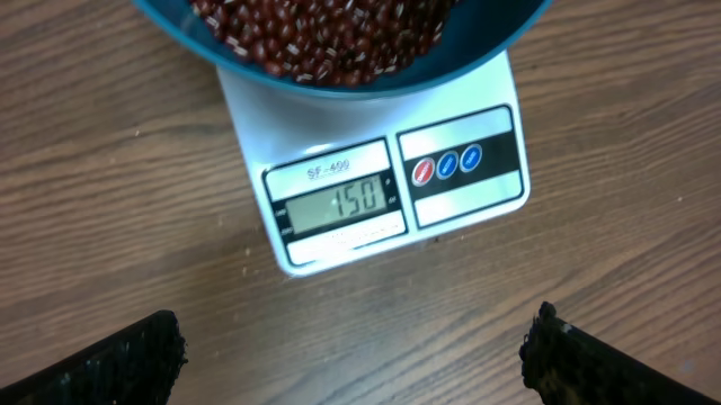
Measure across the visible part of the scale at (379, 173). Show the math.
Actual size ~ 15.1 cm
Edge pixels: (250, 176), (516, 96)
Size in pixels = sqrt((516 - 250)**2 + (176 - 96)**2) = 278 px
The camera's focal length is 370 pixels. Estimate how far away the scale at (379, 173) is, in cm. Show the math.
Distance = focal length * actual size / size in pixels = 370 * 15.1 / 278 = 20.1 cm
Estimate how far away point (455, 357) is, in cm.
23.2
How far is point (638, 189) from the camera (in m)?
0.243
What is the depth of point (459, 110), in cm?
19.9
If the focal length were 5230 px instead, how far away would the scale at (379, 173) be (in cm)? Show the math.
Distance = focal length * actual size / size in pixels = 5230 * 15.1 / 278 = 284.1 cm
